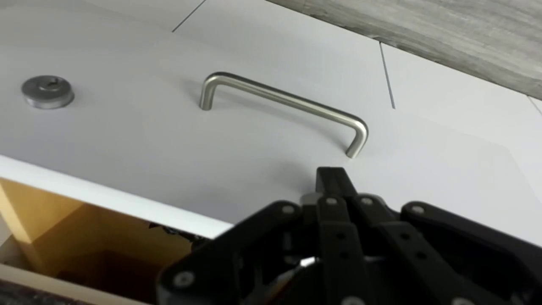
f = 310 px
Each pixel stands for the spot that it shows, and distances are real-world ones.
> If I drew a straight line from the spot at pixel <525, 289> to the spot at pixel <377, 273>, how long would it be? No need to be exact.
approx. 4 centimeters
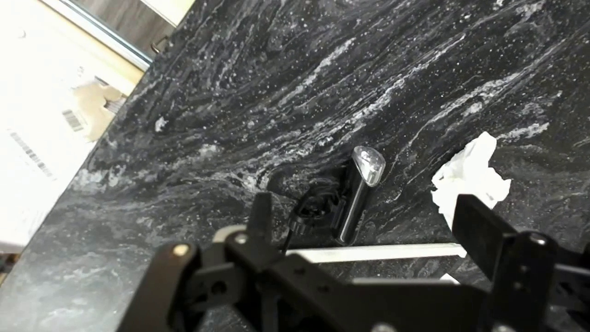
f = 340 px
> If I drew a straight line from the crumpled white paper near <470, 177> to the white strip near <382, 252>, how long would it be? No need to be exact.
approx. 13 centimeters
